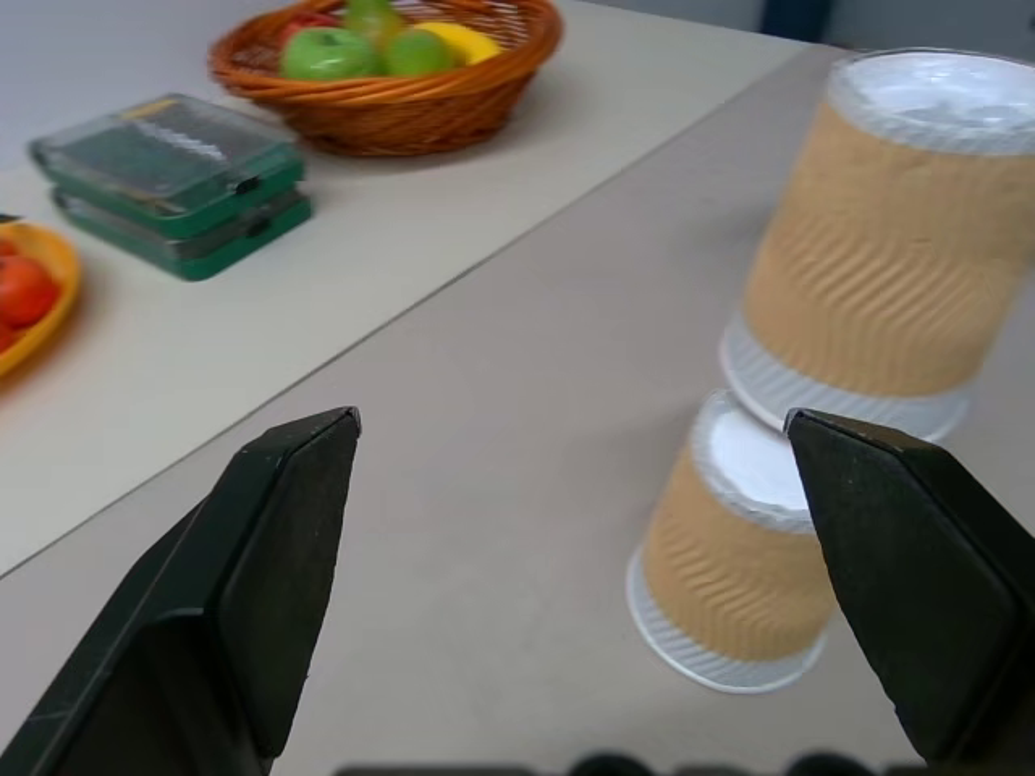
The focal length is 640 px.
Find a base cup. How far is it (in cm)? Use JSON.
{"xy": [735, 552], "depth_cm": 17.1}
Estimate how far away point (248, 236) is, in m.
0.400
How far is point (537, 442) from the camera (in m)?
0.284
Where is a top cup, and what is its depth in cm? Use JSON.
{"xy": [885, 267], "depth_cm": 13.6}
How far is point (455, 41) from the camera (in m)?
0.560
